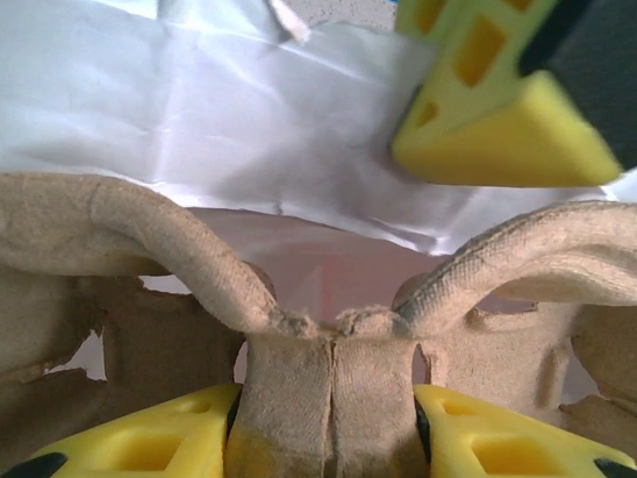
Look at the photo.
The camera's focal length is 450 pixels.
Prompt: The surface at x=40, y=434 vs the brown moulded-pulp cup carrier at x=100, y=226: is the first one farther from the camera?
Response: yes

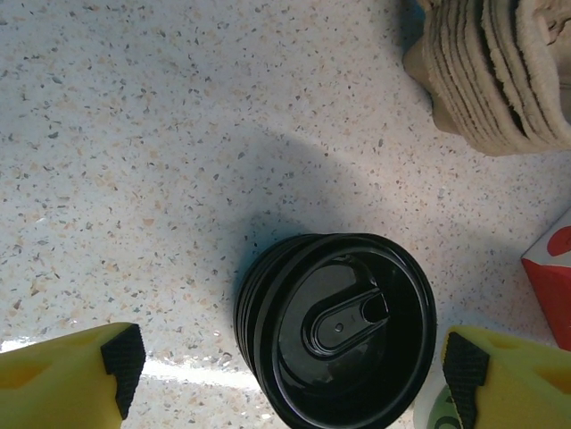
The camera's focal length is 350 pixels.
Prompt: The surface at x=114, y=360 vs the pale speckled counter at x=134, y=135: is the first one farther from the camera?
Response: no

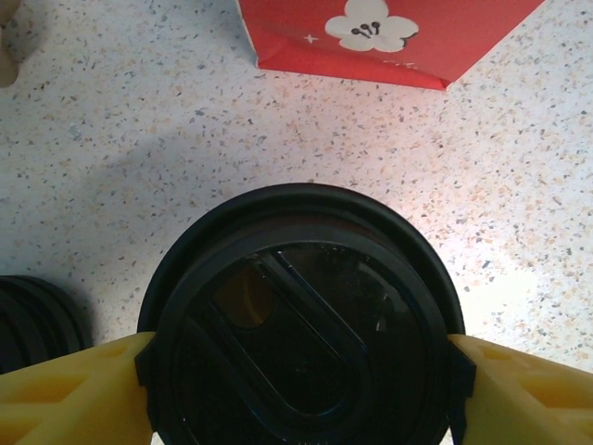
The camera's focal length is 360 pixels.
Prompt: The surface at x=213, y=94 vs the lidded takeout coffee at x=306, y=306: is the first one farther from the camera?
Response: yes

